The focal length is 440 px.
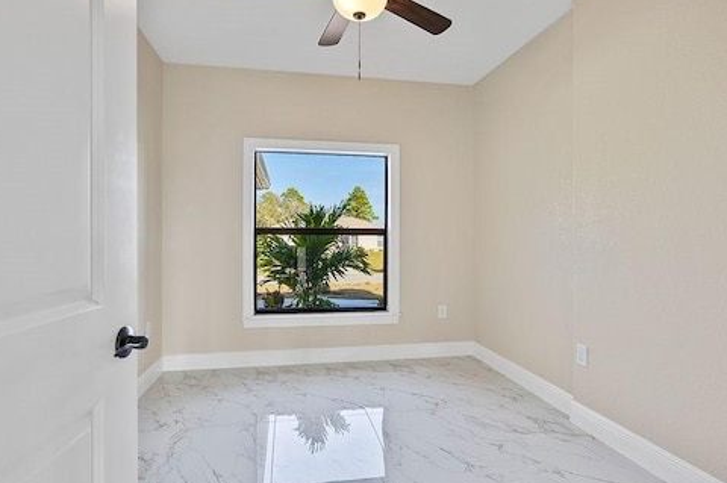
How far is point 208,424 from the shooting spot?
2584mm

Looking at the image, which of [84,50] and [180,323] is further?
[180,323]

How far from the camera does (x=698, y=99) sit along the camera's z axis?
1.89 m

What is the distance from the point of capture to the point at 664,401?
6.79 ft

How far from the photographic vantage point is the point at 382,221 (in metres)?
4.06

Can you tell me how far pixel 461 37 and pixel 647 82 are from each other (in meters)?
1.39

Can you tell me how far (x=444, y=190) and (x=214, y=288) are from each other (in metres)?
2.23

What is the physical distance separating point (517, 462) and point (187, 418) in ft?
6.22

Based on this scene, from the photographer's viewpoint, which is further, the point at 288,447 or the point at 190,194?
the point at 190,194

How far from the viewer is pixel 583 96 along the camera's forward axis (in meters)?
2.57

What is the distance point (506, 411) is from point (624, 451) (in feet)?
2.32

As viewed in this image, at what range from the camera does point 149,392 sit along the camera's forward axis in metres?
3.08

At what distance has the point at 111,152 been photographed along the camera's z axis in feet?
2.89

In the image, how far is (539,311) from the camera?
3129 mm

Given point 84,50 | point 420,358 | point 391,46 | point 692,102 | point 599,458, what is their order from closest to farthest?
point 84,50 < point 692,102 < point 599,458 < point 391,46 < point 420,358

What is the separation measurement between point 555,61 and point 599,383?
6.72 ft

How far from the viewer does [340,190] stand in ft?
13.2

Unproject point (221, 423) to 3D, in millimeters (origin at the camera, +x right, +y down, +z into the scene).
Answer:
(-847, 1082, 2607)

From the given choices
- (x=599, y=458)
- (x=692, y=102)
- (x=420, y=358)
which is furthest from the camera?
(x=420, y=358)

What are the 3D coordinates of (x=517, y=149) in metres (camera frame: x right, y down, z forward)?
(1.19, -0.72, 3.41)

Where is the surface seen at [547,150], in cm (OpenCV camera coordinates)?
(126, -63, 304)

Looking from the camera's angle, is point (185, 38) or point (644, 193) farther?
point (185, 38)

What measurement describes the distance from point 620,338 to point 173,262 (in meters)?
3.18
